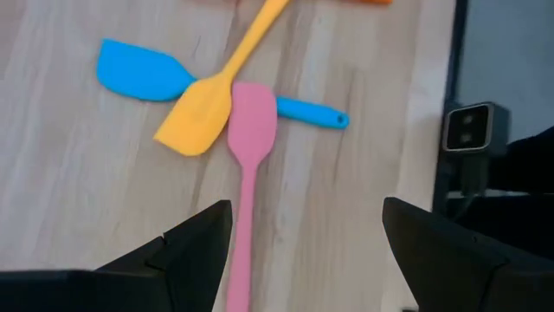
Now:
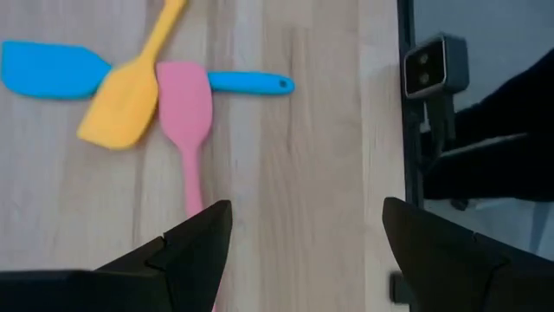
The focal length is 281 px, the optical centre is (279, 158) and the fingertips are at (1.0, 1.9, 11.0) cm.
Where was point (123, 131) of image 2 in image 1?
[195, 141]
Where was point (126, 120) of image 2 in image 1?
[200, 130]
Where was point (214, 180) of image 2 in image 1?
[264, 197]
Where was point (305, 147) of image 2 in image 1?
[349, 180]
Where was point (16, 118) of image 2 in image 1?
[102, 111]
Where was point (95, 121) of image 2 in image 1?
[173, 128]
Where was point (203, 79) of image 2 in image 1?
[272, 104]
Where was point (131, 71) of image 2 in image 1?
[210, 86]
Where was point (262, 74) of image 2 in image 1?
[323, 108]
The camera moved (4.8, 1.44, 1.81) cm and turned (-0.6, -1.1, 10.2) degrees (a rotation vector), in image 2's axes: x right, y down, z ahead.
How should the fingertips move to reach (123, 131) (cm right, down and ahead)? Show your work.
Match in image 1: (195, 141)
Lens distortion: small
With the camera's turn undone = (195, 141) rotated by (0.6, 1.1, -10.2) degrees = (199, 153)
Disparity in x = 199 - 123 = 76 px
Pixels from centre = 199 - 279 = -80 px
Depth = (focal length * move right - pixels from centre * move ahead) / disparity = (281 * 4.8 - (-80) * 1.81) / 76 = (1348.8 - (-144.8)) / 76 = 1493.6 / 76 = 19.7 cm
Right of the camera = (x - centre x) * depth / focal length = (123 - 279) * 19.7 / 281 = -10.9 cm
Down from the camera = (y - centre y) * depth / focal length = (131 - 158) * 19.7 / 281 = -1.9 cm
Offset = (right, down, depth) - fingertips = (-10.9, -1.9, 19.7) - (1.0, 1.9, 11.0) = (-11.9, -3.8, 8.7) cm
Would closing now pinch that exact spot? no
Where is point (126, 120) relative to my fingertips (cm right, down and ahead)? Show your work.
Match in image 1: (200, 130)
Lens distortion: small
With the camera's turn undone = (200, 130) rotated by (0.6, 1.1, -10.2) degrees = (202, 141)
Disparity in x = 202 - 126 = 76 px
Pixels from centre = 202 - 279 = -77 px
Depth = (focal length * move right - pixels from centre * move ahead) / disparity = (281 * 4.8 - (-77) * 1.81) / 76 = (1348.8 - (-139.37)) / 76 = 1488.17 / 76 = 19.6 cm
Right of the camera = (x - centre x) * depth / focal length = (126 - 279) * 19.6 / 281 = -10.7 cm
Down from the camera = (y - centre y) * depth / focal length = (120 - 158) * 19.6 / 281 = -2.7 cm
Offset = (right, down, depth) - fingertips = (-10.7, -2.7, 19.6) - (1.0, 1.9, 11.0) = (-11.7, -4.6, 8.6) cm
Would closing now pinch that exact spot? no
